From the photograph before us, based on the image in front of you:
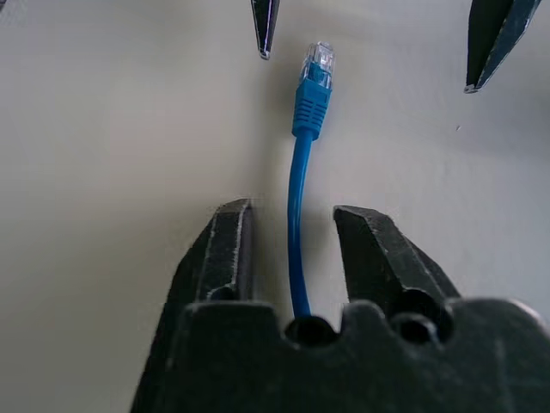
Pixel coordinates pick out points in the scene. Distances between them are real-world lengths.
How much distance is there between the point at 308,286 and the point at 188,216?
43mm

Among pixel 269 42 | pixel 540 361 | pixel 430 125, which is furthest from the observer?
pixel 430 125

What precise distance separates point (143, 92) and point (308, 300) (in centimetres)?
9.0

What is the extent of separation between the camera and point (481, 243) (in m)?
0.122

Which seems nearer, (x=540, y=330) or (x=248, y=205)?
(x=540, y=330)

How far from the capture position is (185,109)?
0.389 ft

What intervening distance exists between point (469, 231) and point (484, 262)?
12 mm

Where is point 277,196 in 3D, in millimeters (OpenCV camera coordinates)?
(2, -3, 113)

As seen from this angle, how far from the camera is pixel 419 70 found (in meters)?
0.144

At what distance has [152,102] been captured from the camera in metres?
0.118

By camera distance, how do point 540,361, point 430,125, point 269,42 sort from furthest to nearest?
point 430,125, point 269,42, point 540,361

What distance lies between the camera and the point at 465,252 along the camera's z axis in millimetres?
120

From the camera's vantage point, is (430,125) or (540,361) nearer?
(540,361)

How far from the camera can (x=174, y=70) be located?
0.402 ft

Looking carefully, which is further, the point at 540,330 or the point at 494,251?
the point at 494,251

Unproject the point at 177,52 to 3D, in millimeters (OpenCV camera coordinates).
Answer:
(-35, -57, 126)

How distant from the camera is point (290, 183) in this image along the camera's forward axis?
0.351 ft

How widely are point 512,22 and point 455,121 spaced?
0.048 metres

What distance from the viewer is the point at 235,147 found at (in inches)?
4.62

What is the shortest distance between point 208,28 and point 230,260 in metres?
0.103

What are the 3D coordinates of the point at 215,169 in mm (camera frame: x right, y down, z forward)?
(-18, -12, 114)

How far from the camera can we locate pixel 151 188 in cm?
10.8

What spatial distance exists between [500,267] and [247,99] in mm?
109
